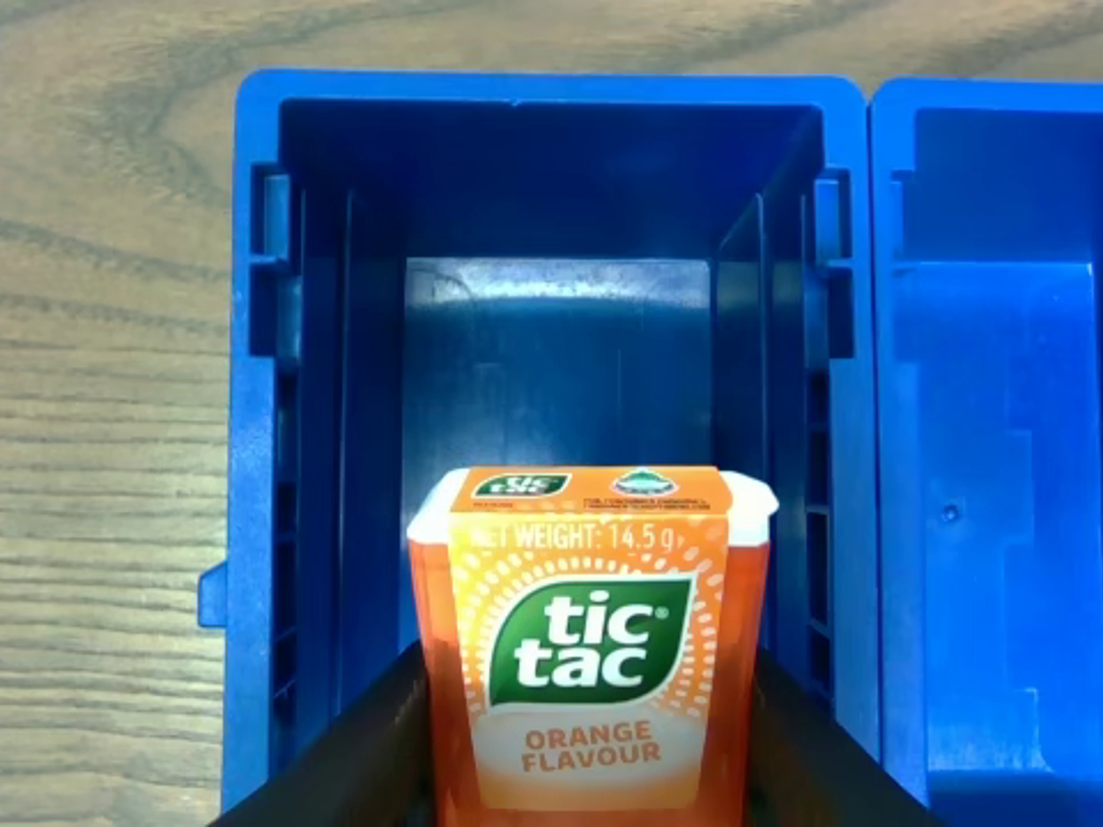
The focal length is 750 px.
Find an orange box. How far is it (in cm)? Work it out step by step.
Position in the image: (587, 566)
Endpoints: (423, 646), (754, 646)
Apparent size = 754 − 423 = 331 px
True size ≈ 3.4 cm
Distance = focal length × true size / apparent size = 750 × 3.4 / 331 = 7.7 cm
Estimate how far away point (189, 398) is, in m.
0.197
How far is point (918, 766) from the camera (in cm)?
10.9
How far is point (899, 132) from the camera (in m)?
0.114
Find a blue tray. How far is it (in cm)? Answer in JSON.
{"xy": [568, 276], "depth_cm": 19.4}
